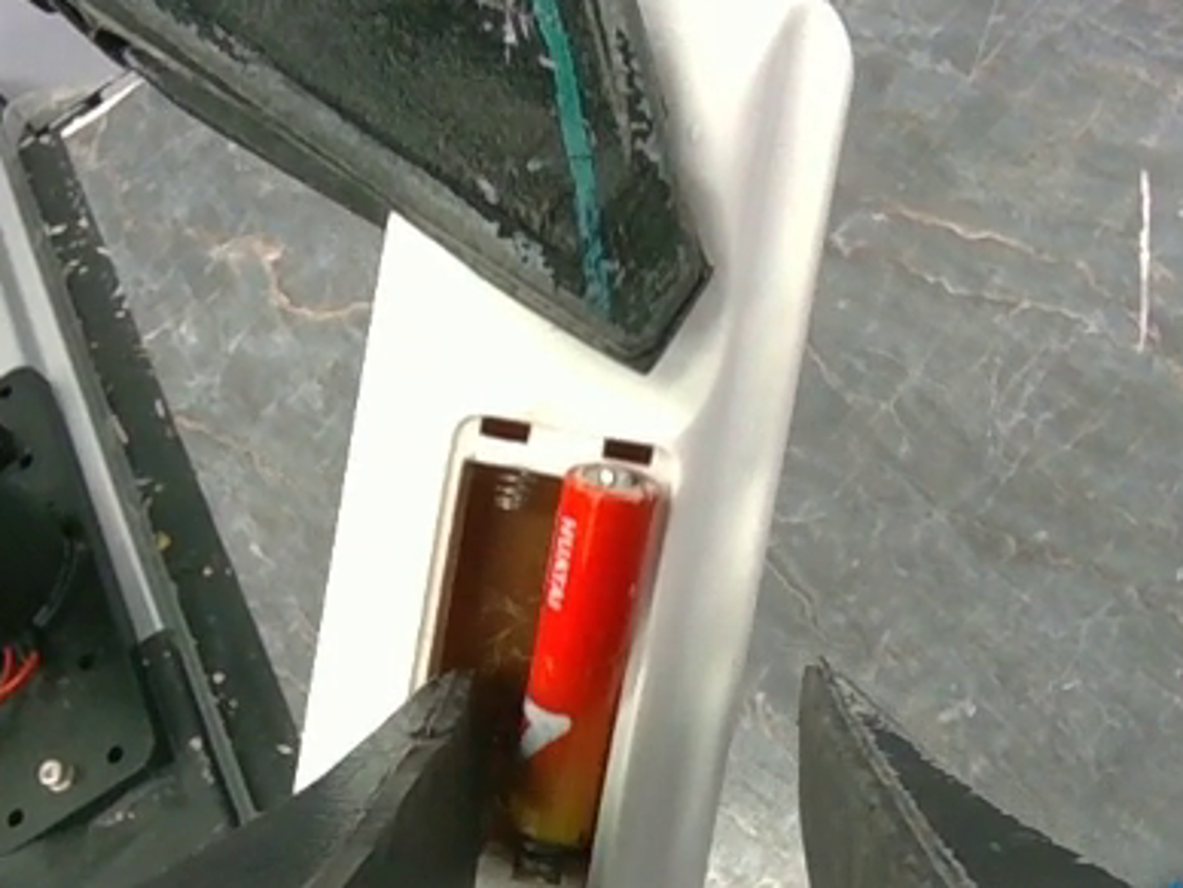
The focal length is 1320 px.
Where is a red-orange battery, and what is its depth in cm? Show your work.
Position in the image: (605, 501)
Edge pixels: (538, 854), (616, 465)
Size in pixels = sqrt((616 - 538)^2 + (854 - 465)^2) = 397 px
Real size ≈ 4.4 cm
Distance = focal length * real size / size in pixels = 1320 * 4.4 / 397 = 14.6 cm
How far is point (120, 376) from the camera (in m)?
0.528
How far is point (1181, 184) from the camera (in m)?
0.424
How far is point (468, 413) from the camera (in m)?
0.144
